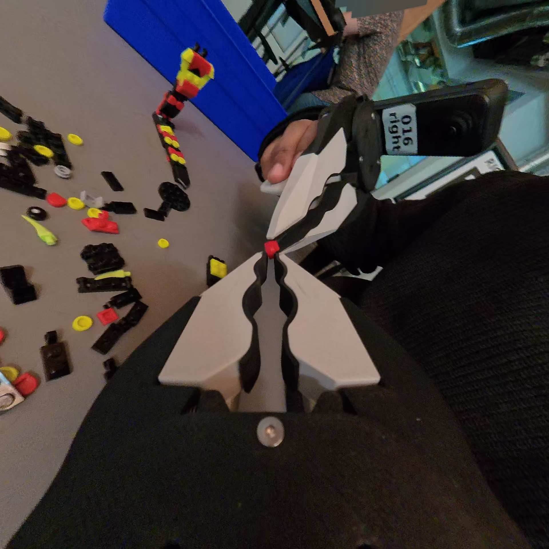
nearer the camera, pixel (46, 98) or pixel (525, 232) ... pixel (46, 98)
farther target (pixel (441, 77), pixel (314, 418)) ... pixel (441, 77)
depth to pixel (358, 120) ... 178 millimetres
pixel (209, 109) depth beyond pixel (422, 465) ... 326 millimetres
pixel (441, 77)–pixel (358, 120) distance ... 5405 millimetres
